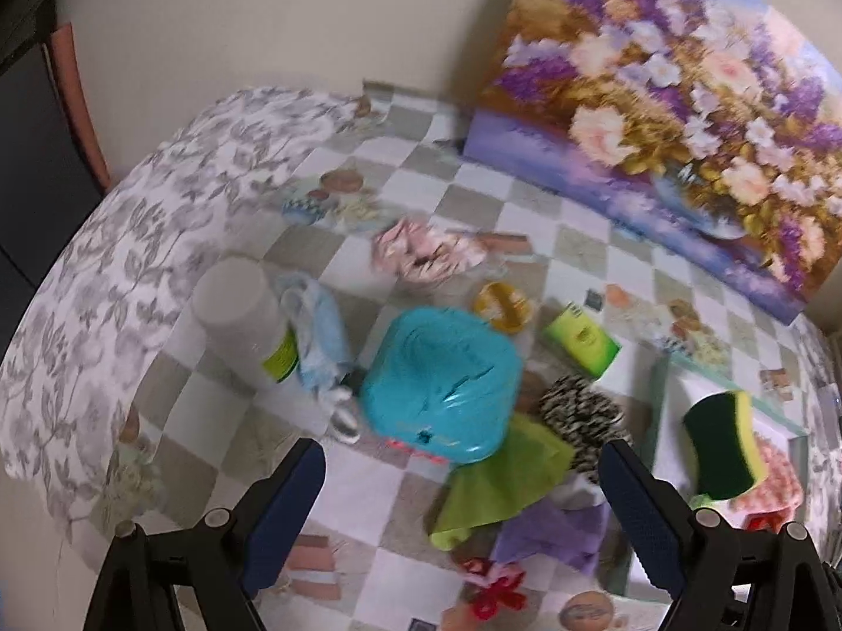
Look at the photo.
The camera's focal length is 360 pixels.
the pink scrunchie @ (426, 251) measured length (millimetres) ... 97
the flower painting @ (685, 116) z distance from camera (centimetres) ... 30
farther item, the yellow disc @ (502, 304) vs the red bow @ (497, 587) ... yellow disc
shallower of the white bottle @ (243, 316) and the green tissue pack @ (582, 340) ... white bottle
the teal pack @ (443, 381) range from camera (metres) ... 0.20
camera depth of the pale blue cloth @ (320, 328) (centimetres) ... 24
